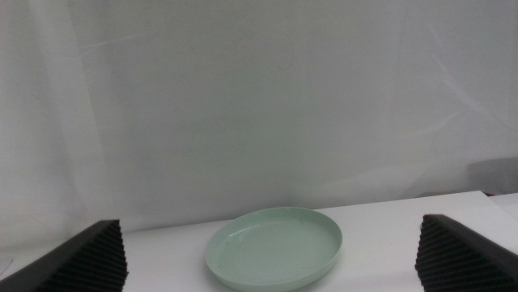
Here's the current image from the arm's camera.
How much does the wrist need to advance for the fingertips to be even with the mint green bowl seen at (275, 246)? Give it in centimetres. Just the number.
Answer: 33.5
